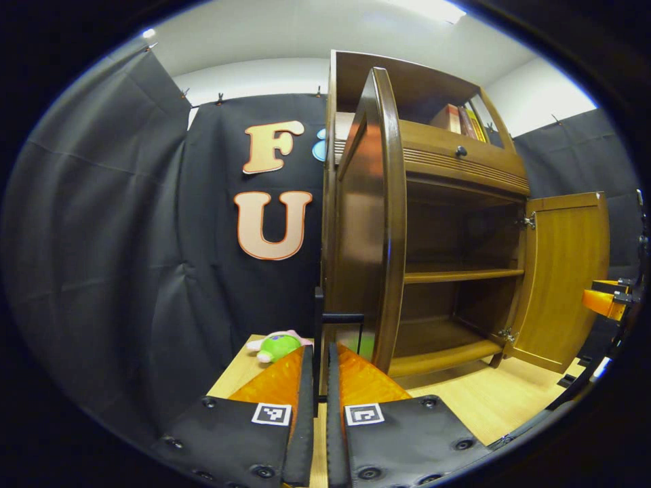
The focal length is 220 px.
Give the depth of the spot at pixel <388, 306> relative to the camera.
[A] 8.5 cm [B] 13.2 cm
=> B
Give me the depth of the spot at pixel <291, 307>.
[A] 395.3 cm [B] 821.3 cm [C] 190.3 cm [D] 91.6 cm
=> D
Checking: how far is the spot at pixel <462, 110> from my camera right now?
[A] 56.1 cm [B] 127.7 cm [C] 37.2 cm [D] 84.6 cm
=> A
